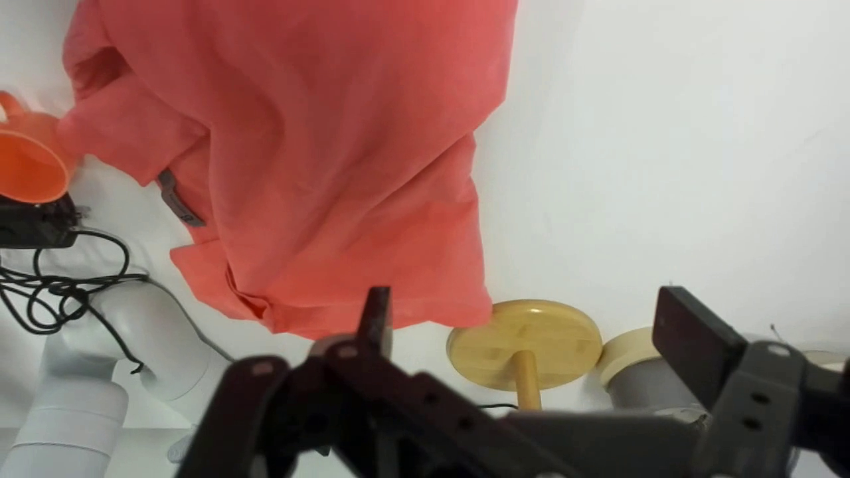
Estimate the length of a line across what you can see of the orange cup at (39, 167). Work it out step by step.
Real size: about 6.1 cm
Edges: (39, 112), (39, 202)
Size in the image = 202 - 112 = 90 px
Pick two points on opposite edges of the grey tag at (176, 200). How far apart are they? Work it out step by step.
Real size: about 4.8 cm
Edges: (159, 174), (194, 226)
Size in the image = sqrt((194 - 159)^2 + (226 - 174)^2) = 63 px
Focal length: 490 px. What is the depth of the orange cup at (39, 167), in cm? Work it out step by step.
Depth = focal length * real size / size in the image = 490 * 6.1 / 90 = 33.2 cm
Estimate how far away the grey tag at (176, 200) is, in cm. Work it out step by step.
Depth = focal length * real size / size in the image = 490 * 4.8 / 63 = 37.3 cm
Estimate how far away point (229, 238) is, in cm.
38.2
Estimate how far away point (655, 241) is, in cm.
41.1
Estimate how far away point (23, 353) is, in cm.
55.7
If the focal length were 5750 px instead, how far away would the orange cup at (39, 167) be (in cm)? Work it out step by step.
Depth = focal length * real size / size in the image = 5750 * 6.1 / 90 = 389.7 cm
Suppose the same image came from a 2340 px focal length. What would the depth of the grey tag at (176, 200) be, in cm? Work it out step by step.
Depth = focal length * real size / size in the image = 2340 * 4.8 / 63 = 178.3 cm
